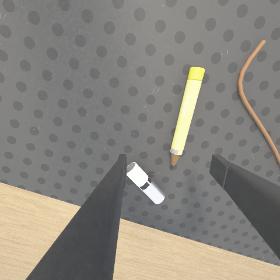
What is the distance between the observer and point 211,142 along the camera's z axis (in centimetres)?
21.2

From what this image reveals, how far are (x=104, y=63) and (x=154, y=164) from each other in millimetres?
147

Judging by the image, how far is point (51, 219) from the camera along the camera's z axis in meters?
1.118

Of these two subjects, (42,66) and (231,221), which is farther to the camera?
(231,221)

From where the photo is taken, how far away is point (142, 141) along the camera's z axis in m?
0.205

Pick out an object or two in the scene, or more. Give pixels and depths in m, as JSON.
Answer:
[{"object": "marker", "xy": [186, 112], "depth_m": 0.179}, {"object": "battery", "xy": [145, 183], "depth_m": 0.205}]

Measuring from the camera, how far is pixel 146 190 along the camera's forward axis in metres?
0.209

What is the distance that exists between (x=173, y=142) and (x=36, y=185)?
0.690 ft

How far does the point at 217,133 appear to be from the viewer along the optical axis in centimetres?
20.8

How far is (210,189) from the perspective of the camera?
0.241 meters

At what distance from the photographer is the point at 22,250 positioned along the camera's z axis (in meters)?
1.212

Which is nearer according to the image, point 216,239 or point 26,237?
point 216,239

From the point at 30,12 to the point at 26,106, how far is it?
0.318 ft

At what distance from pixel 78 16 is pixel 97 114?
0.334 feet

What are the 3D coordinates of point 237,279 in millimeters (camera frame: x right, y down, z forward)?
(983, 1399, 1523)

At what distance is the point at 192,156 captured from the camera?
21.8cm

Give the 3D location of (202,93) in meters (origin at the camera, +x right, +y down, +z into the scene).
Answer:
(0.078, -0.058, 0.188)
